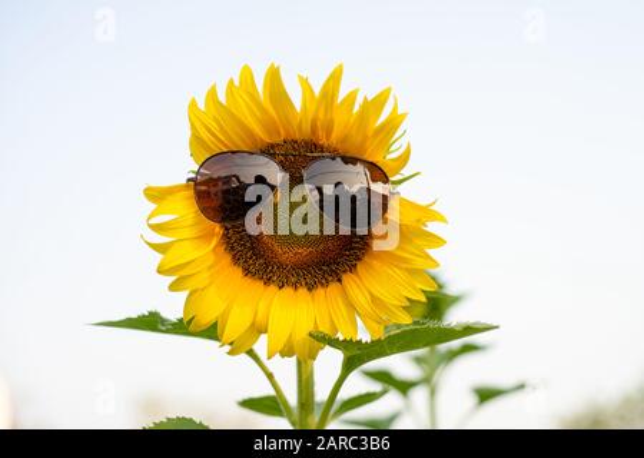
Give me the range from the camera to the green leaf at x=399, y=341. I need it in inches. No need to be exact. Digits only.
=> 33
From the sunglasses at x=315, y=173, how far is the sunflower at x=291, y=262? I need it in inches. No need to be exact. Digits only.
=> 4
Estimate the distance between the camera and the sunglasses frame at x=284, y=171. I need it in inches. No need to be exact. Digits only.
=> 35
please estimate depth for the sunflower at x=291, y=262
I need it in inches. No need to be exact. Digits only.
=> 37
